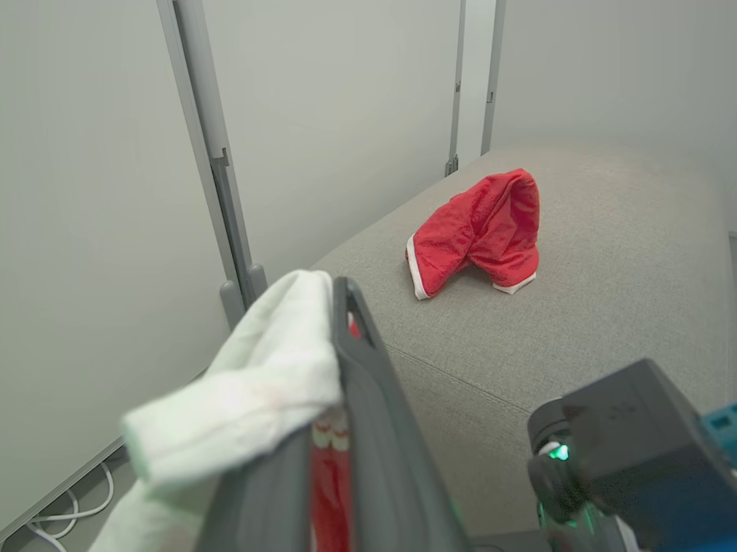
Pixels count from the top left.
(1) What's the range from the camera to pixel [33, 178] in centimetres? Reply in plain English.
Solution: The camera is 44.8 centimetres from pixel [33, 178].
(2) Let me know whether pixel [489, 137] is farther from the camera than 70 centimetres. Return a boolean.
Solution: True
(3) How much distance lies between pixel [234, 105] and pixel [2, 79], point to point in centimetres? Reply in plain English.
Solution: It's about 34.5 centimetres.
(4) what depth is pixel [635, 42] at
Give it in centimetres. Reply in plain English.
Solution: That's 110.4 centimetres.
